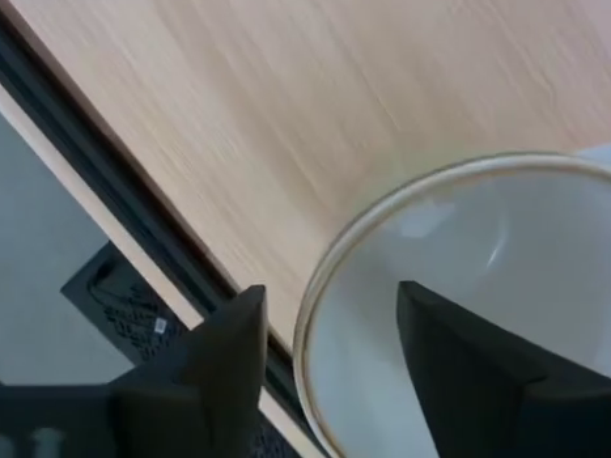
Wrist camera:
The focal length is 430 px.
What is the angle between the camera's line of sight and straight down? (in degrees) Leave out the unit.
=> 19
